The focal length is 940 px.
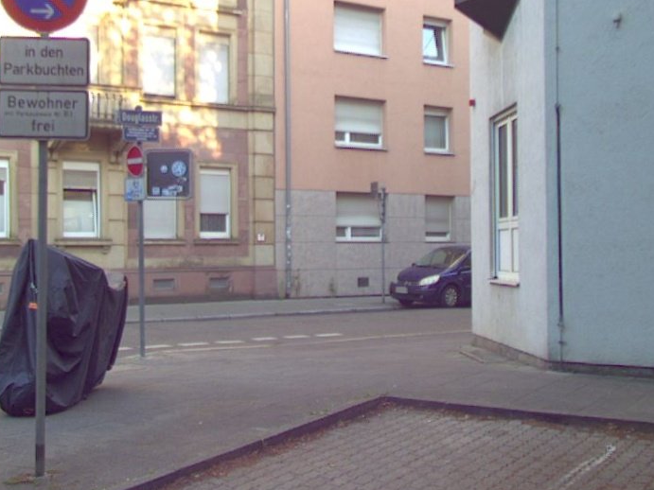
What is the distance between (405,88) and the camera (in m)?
29.1

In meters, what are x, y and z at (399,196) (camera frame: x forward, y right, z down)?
(28.83, 2.17, -1.43)

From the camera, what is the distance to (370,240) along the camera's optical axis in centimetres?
2853

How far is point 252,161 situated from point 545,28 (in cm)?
1589

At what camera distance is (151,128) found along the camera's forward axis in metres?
12.5

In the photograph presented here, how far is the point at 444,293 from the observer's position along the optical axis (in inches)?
973

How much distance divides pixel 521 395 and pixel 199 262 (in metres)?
16.6

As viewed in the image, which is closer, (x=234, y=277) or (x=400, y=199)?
(x=234, y=277)

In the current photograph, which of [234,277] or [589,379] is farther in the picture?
[234,277]

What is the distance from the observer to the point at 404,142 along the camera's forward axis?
29.0 m

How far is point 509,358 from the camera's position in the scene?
38.7ft

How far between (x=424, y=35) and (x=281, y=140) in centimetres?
829

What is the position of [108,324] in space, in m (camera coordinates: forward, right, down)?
(9.31, -2.19, 0.78)

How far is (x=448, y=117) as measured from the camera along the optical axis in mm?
30468

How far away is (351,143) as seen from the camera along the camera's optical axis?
2827 cm

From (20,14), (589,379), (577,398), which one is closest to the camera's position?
(20,14)

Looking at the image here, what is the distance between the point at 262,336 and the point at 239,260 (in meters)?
8.28

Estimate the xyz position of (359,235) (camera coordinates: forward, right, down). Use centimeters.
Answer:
(2834, 92, -30)

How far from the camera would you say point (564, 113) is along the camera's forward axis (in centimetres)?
1020

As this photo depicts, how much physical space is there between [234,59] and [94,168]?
5.18 metres

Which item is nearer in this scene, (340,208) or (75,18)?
(75,18)

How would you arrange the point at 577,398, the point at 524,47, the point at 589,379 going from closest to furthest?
the point at 577,398
the point at 589,379
the point at 524,47

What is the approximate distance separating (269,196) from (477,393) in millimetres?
17449
